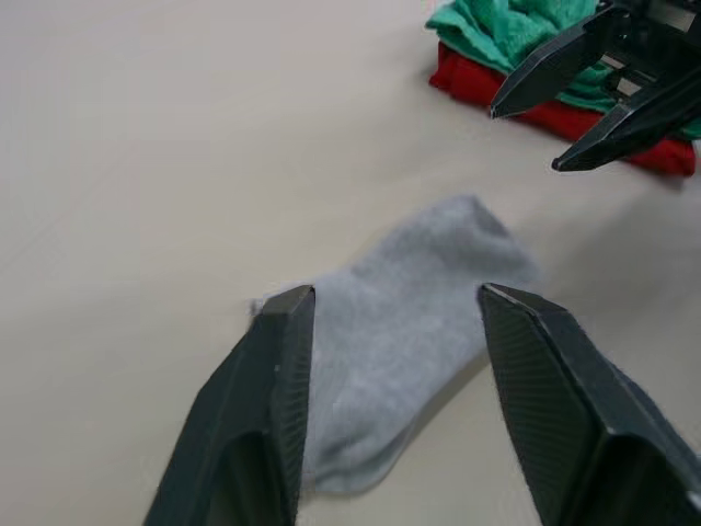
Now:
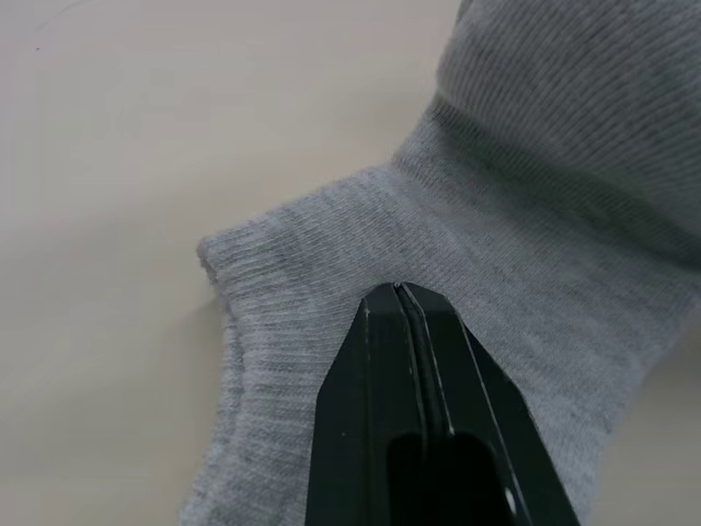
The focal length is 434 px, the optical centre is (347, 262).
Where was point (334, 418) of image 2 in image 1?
on the gripper
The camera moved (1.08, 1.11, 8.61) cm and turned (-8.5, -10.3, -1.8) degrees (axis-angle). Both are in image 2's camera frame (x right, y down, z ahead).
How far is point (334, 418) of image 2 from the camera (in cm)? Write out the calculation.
Same point in image 1: it moves with the camera, so can't triangulate
Estimated depth ≈ 6.1 cm
